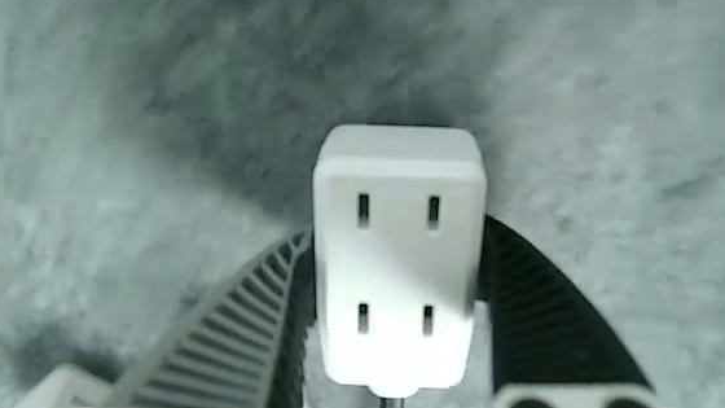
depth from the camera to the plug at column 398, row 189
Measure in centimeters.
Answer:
10.2
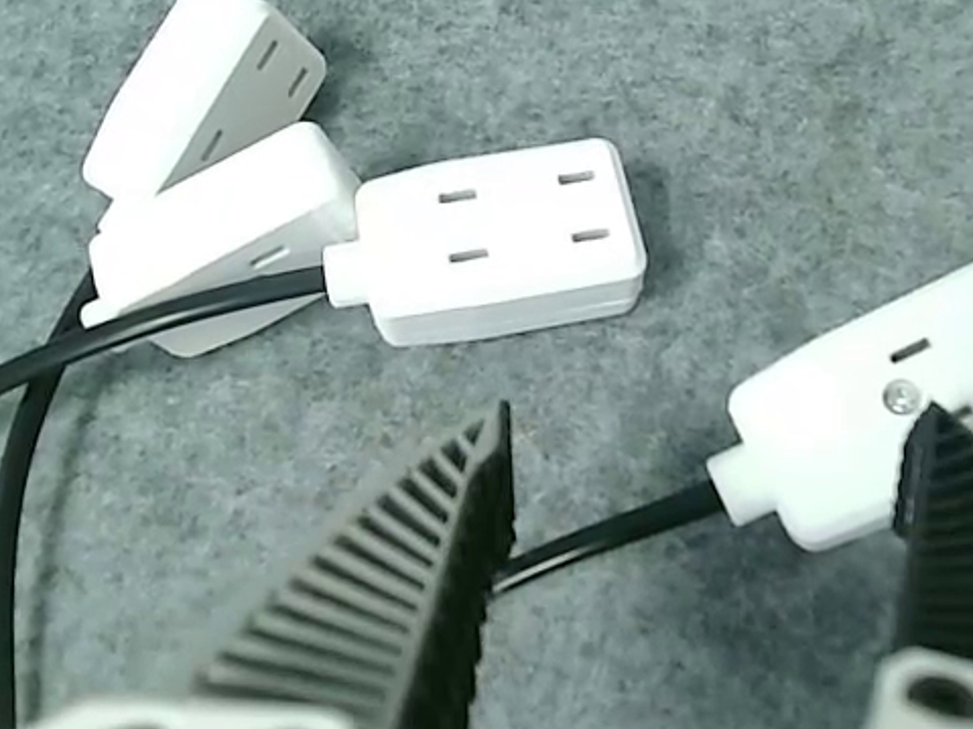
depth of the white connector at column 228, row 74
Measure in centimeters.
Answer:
18.8
